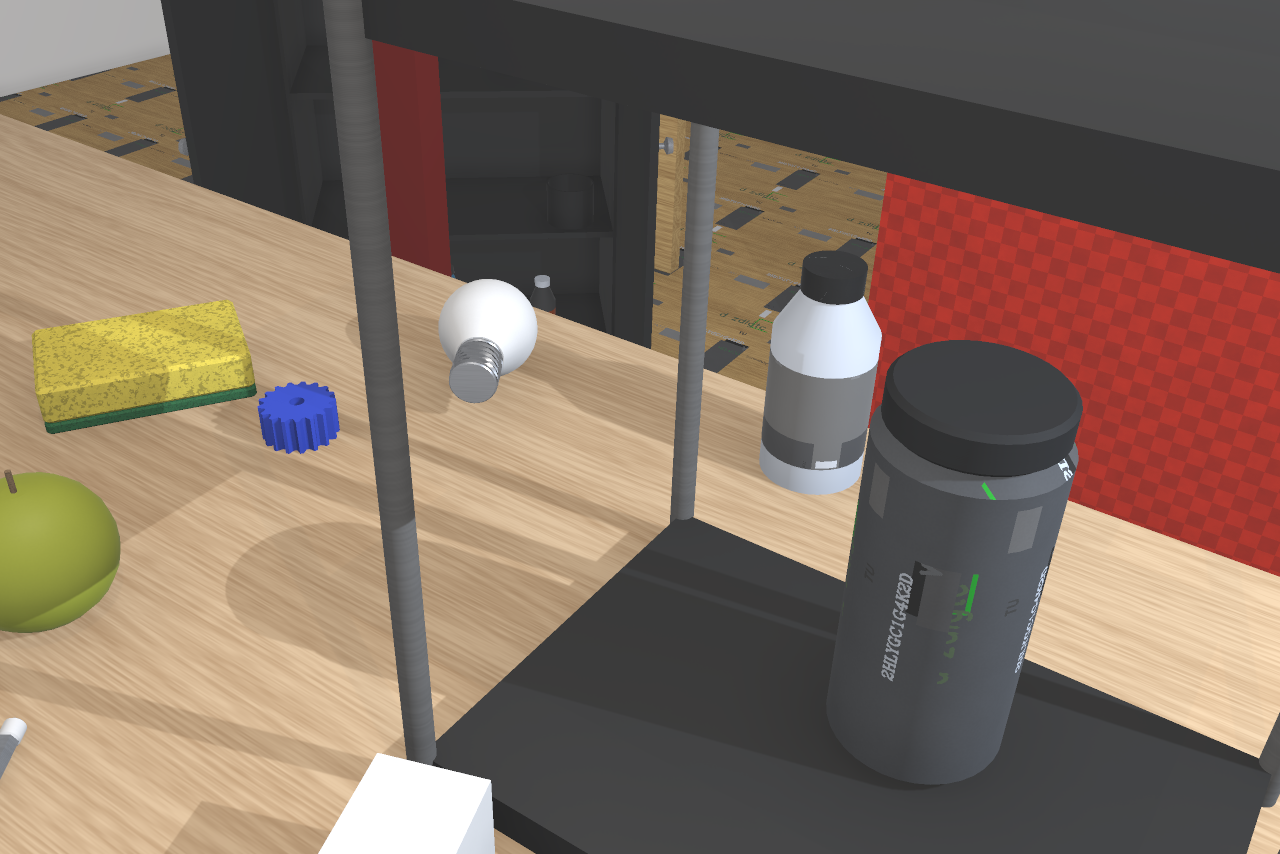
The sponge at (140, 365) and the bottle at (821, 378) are 35.2 centimetres apart.
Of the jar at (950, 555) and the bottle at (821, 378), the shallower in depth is the jar.
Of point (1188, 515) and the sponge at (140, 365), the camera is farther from point (1188, 515).
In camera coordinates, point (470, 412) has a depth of 66.8 centimetres.
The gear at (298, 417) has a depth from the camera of 62.5 centimetres.
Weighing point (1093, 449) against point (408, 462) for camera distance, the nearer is point (408, 462).
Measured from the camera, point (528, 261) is 267.0 centimetres away.
